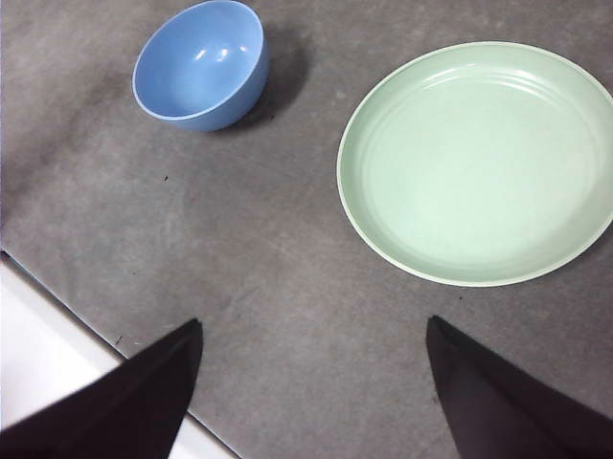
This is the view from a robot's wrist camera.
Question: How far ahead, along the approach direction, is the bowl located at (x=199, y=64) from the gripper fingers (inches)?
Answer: 14.8 inches

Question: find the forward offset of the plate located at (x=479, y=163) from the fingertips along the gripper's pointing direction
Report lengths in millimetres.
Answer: 229 millimetres

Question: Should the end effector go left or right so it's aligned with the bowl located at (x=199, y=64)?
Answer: left

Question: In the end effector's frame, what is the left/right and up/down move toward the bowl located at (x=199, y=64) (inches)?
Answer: left: 4.7 inches, then up: 2.7 inches

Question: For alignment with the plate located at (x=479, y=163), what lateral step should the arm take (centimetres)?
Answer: right: 12.8 centimetres

